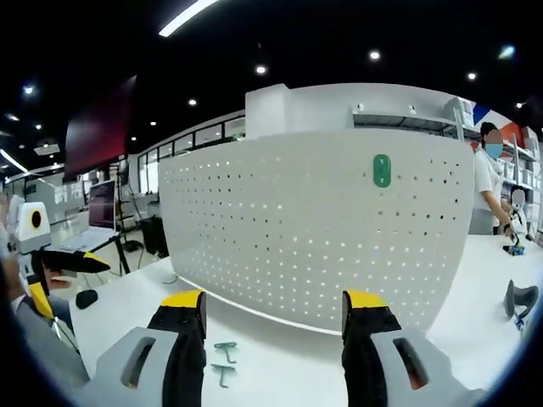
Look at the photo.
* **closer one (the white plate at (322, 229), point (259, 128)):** white plate at (322, 229)
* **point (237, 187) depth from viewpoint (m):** 0.316
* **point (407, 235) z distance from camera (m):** 0.203
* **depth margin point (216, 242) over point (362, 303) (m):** 0.291
